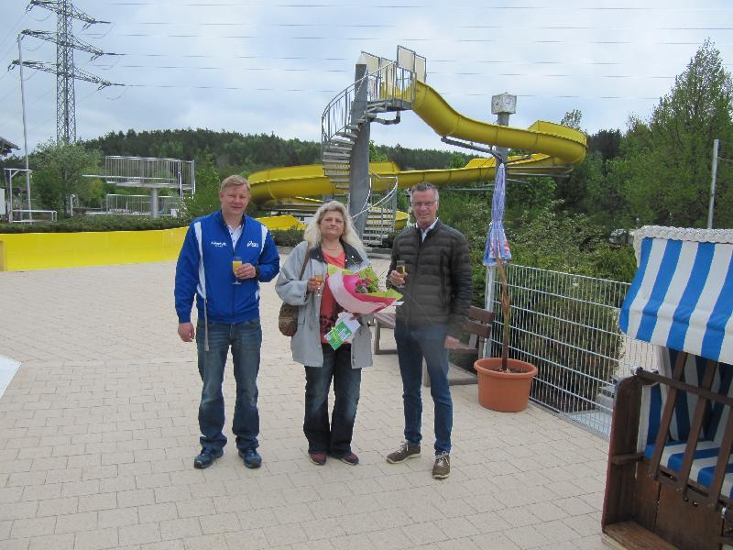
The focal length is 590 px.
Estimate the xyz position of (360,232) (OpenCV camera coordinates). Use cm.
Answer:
(-17, -122, 1694)

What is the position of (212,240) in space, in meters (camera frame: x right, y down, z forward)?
(-0.99, -0.22, 3.79)

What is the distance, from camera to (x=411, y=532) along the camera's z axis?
326 centimetres

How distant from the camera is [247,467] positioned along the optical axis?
4.01 metres

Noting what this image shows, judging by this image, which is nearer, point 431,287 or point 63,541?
point 63,541

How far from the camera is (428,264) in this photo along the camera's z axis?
3895 mm

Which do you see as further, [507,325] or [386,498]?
[507,325]

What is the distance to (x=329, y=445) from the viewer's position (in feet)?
13.9

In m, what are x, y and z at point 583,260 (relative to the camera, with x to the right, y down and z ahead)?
(2.90, -0.19, 7.96)

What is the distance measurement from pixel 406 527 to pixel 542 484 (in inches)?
44.1

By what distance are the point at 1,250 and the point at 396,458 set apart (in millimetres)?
13559

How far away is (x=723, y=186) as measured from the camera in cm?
2436

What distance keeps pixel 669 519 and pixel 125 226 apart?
18.9 metres

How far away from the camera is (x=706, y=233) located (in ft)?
7.95

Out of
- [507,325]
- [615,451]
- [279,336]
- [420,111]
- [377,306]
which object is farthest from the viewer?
[420,111]

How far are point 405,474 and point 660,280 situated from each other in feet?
7.08

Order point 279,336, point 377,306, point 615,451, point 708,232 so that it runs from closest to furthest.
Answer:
point 708,232
point 615,451
point 377,306
point 279,336

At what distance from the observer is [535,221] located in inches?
487

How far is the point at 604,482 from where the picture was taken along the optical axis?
397 cm

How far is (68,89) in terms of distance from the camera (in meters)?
45.7

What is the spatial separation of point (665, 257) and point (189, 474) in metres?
3.10

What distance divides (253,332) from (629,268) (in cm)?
741

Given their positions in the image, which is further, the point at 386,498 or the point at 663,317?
the point at 386,498
